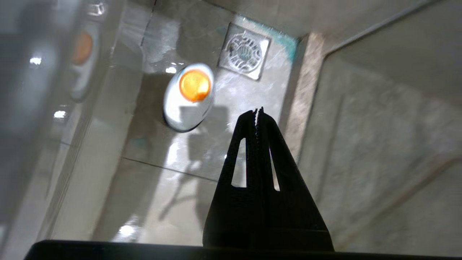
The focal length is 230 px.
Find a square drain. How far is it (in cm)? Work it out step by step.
Location: (245, 54)
Opposite edges: (223, 44), (265, 59)
Size in pixels = √((265 - 223)² + (59 - 44)²) = 45 px
True size ≈ 10.1 cm
Distance = focal length · true size / size in pixels = 230 · 10.1 / 45 = 51.6 cm
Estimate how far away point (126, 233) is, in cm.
45.8
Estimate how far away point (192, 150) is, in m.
0.492
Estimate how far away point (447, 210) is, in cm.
57.8
